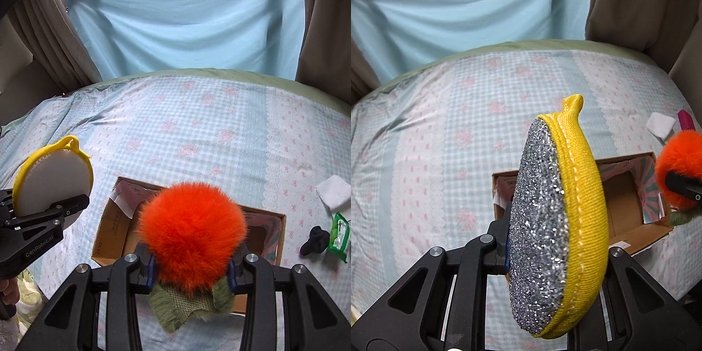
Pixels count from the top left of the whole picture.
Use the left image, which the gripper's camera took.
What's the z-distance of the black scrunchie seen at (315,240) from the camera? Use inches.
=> Maybe 8.7 in.
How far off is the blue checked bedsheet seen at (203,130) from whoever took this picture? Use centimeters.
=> 43.7 cm from the camera.
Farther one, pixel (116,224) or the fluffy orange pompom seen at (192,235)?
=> That's pixel (116,224).
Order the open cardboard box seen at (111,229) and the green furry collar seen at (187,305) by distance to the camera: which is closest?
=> It's the green furry collar.
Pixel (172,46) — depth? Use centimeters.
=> Around 70.4 cm.
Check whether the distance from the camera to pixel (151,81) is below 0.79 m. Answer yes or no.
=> yes
